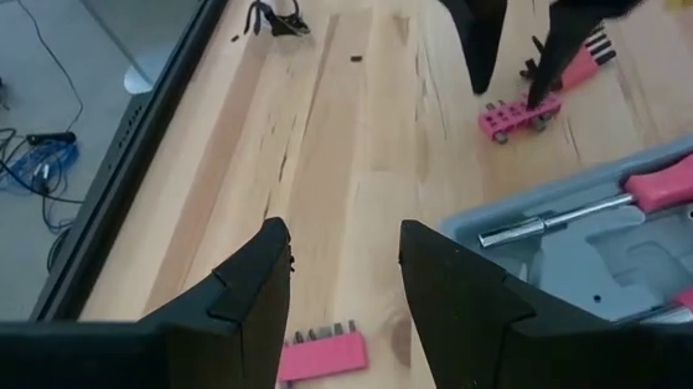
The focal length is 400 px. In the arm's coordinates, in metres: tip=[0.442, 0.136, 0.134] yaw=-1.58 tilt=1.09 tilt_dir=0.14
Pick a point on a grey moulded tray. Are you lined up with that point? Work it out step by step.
Grey moulded tray: pixel (622, 259)
Spot straight below the gripper: (410, 368)
Error right in the picture ≈ 0.111 m
Error up in the picture ≈ 0.037 m
Picture right, in the arm's axes = (cos(yaw), sin(yaw)) = (cos(-1.58), sin(-1.58)) = (-0.009, -1.000)
Picture up, in the arm's axes = (-sin(yaw), cos(yaw)) = (1.000, -0.009)
Move = error right × picture right + error up × picture up = 0.111 × (-0.009, -1.000) + 0.037 × (1.000, -0.009) = (0.036, -0.111) m
Goal = tip + move = (0.442, 0.136) + (0.036, -0.111) = (0.478, 0.025) m
Distance to move = √(0.036² + (-0.111)²) = 0.117 m
Lined up (within 0.02 m)? 0.117 ≥ 0.02, so no
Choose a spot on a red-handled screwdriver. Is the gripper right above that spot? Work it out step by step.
Red-handled screwdriver: pixel (672, 186)
Spot straight below the gripper: (410, 368)
Error right in the picture ≈ 0.142 m
Error up in the picture ≈ 0.065 m
Picture right, in the arm's axes = (cos(yaw), sin(yaw)) = (cos(-1.58), sin(-1.58)) = (-0.009, -1.000)
Picture up, in the arm's axes = (-sin(yaw), cos(yaw)) = (1.000, -0.009)
Move = error right × picture right + error up × picture up = 0.142 × (-0.009, -1.000) + 0.065 × (1.000, -0.009) = (0.064, -0.143) m
Goal = tip + move = (0.442, 0.136) + (0.064, -0.143) = (0.506, -0.007) m
Distance to move = √(0.064² + (-0.143)²) = 0.157 m
Lined up (within 0.02 m)? 0.157 ≥ 0.02, so no
